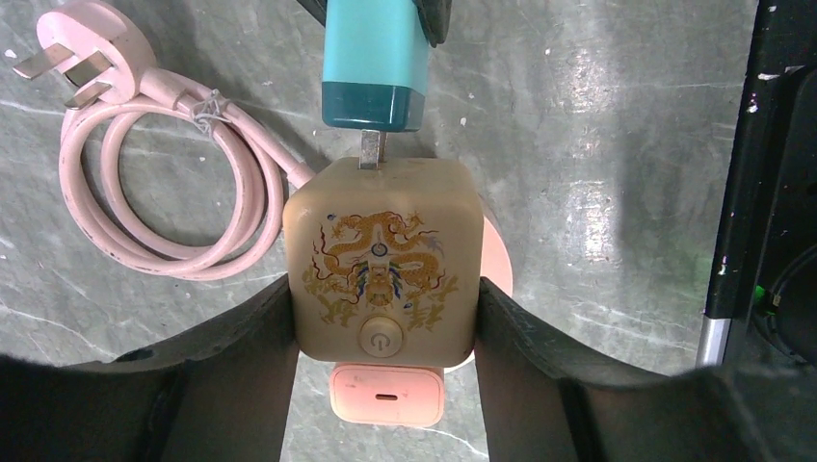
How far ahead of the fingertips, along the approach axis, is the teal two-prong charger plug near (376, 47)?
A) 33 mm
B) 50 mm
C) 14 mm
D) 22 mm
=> A
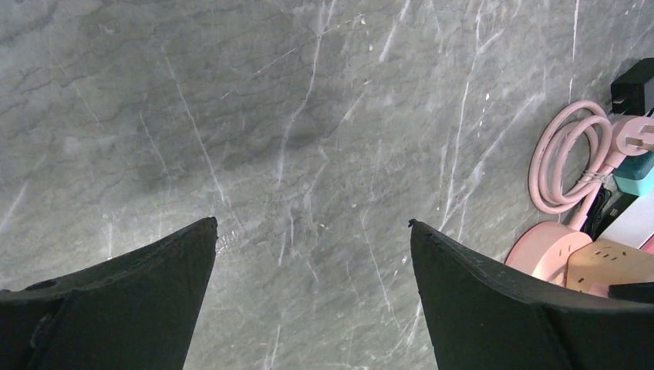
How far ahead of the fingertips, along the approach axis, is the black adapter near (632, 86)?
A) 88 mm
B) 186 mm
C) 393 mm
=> B
